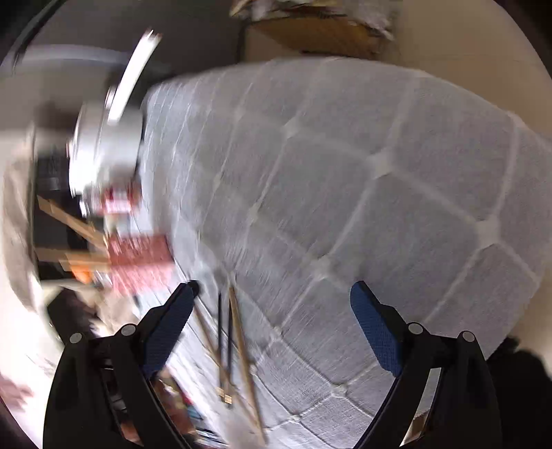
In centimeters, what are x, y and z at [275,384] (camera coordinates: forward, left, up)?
(16.4, -0.3, -15.1)

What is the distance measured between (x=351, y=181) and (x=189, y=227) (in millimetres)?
206

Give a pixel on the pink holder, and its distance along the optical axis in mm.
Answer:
(141,266), 255 mm

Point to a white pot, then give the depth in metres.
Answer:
(103,144), 0.320 metres

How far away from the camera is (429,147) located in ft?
0.28

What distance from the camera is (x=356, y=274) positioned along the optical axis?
11.6cm

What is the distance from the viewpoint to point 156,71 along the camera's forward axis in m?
0.40

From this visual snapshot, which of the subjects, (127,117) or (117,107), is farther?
(127,117)

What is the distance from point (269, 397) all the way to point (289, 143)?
0.24 metres

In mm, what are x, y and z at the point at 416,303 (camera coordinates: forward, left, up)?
(91, -78, -41)

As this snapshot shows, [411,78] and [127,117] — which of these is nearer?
[411,78]

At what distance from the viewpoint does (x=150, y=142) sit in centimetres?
36.8

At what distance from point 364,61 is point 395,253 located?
0.13m

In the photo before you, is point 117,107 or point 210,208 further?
point 117,107

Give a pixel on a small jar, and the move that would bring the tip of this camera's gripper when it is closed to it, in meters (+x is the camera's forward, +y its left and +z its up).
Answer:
(120, 203), offset (0.241, 0.327, 0.089)

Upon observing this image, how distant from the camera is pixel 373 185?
0.11m

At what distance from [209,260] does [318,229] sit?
13.8cm

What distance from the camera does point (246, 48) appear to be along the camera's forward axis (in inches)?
23.66

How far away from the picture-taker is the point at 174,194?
11.17 inches

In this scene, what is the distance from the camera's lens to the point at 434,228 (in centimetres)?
8.5
